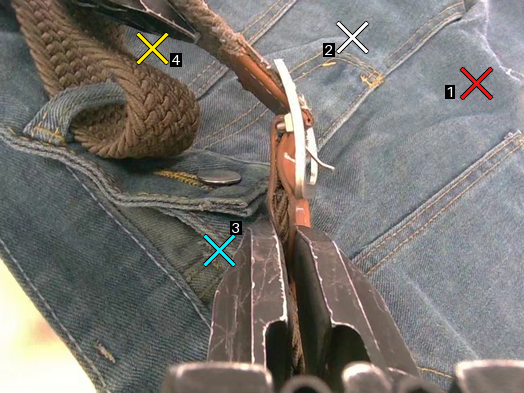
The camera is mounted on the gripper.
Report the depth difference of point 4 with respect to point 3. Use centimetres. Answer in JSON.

{"answer_cm": 4.8}

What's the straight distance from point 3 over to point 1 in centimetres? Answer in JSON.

{"answer_cm": 21.1}

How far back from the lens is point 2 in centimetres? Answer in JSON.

{"answer_cm": 21.0}

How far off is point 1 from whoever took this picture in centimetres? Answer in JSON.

{"answer_cm": 21.6}

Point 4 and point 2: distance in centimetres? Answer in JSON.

{"answer_cm": 12.8}

